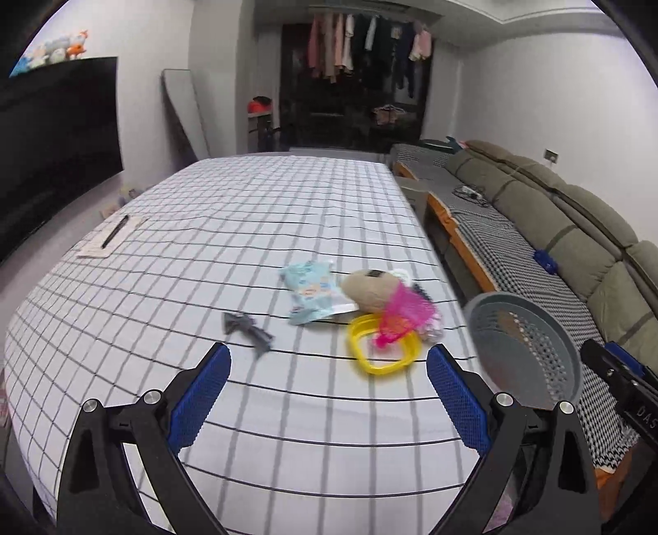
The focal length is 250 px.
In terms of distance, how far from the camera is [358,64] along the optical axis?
7.553 feet

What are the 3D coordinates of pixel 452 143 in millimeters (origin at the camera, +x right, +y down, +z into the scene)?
(1612, -1729, 2681)

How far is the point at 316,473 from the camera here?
156 mm

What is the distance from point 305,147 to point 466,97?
257.6cm

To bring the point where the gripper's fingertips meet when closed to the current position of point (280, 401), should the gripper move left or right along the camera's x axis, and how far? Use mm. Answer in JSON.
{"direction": "left", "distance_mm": 44}

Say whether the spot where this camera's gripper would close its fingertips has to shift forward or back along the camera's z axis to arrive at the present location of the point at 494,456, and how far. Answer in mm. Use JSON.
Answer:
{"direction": "back", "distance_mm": 90}

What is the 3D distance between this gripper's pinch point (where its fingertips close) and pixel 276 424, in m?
0.119

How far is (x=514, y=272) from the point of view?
909mm

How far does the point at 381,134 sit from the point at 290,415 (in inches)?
152.08

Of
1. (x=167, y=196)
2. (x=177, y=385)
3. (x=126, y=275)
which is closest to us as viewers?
(x=177, y=385)

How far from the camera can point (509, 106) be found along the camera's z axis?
171.8cm

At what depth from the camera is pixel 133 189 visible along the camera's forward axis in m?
1.344

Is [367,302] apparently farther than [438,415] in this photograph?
Yes

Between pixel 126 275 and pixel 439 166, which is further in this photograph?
pixel 439 166

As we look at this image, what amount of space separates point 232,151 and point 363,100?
6.804ft

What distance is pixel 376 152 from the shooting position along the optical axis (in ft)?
11.393

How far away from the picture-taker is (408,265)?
390mm

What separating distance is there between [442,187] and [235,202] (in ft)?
5.948

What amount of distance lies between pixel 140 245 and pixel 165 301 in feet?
0.692

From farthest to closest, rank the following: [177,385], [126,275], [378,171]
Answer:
[378,171]
[126,275]
[177,385]

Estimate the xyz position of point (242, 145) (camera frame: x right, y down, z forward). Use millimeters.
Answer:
(-888, -1332, 2234)

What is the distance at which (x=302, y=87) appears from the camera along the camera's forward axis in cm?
289.4

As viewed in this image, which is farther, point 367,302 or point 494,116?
point 494,116

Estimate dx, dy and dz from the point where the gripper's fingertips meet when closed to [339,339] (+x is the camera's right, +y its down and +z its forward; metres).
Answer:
(0.011, 0.035, 0.140)

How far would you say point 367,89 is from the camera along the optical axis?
280.4 centimetres

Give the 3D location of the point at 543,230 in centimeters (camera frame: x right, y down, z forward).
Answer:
(132.0, -27.6, 111.7)

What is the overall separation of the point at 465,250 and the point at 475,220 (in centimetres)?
28.0
